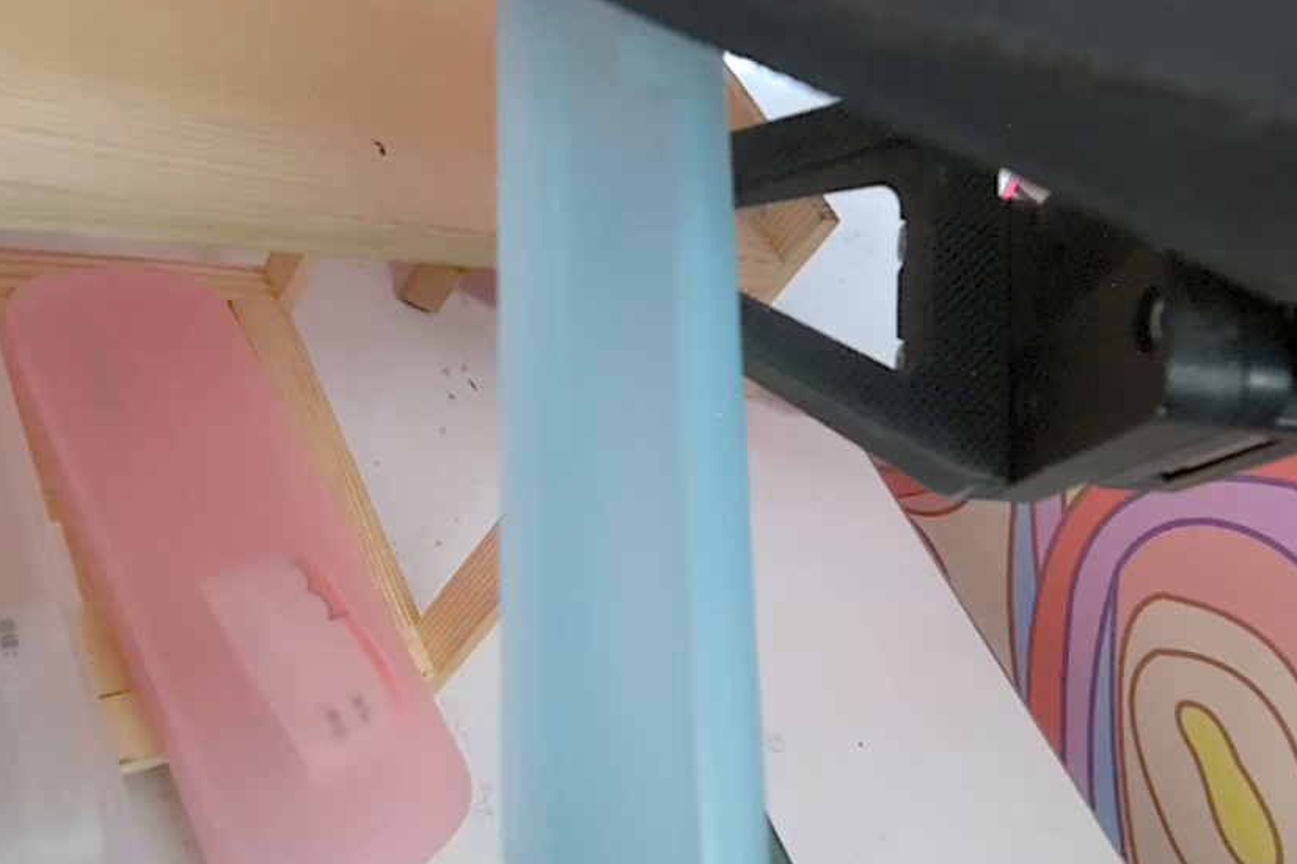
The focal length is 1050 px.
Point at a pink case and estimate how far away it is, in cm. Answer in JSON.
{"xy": [321, 776], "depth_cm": 29.7}
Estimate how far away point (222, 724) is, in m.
0.29
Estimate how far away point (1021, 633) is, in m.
0.71
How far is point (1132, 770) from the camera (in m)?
0.65
